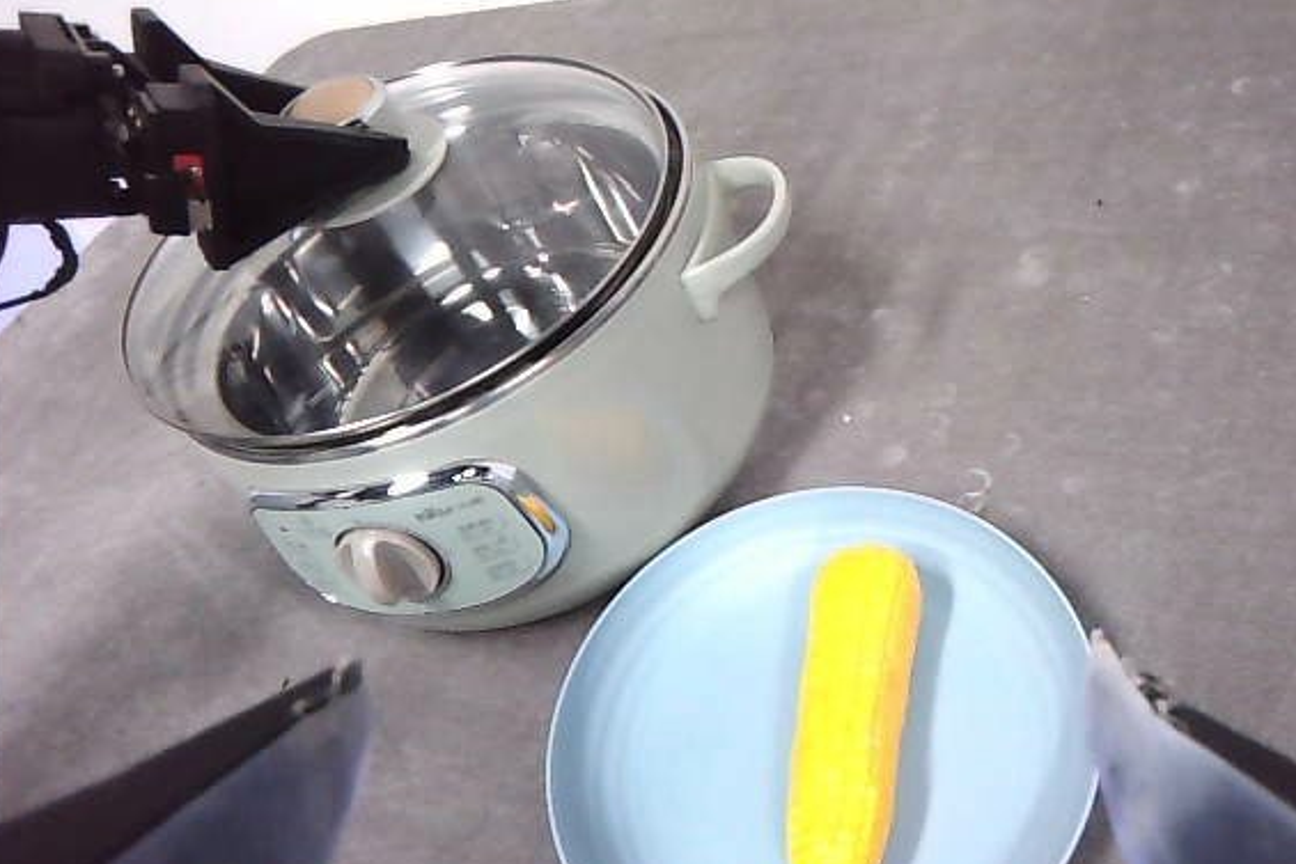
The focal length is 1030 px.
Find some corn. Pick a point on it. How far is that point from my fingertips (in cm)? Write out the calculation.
Where the fingertips would meet: at (735, 688), depth ≈ 13.4 cm
Corn: at (868, 590), depth ≈ 37.2 cm
Forward = object depth - fingertip depth = 37.2 - 13.4 = 23.8 cm
Right of the fingertips ≈ 4.8 cm
Down from the fingertips ≈ 1.1 cm
Distance = √(forward² + right² + down²) = √(23.8² + 4.8² + 1.1²) = 24.3 cm
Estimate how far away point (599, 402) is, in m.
0.37
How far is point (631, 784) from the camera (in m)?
0.39
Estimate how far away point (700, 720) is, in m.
0.40
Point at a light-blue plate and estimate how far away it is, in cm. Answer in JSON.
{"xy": [675, 711], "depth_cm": 40.6}
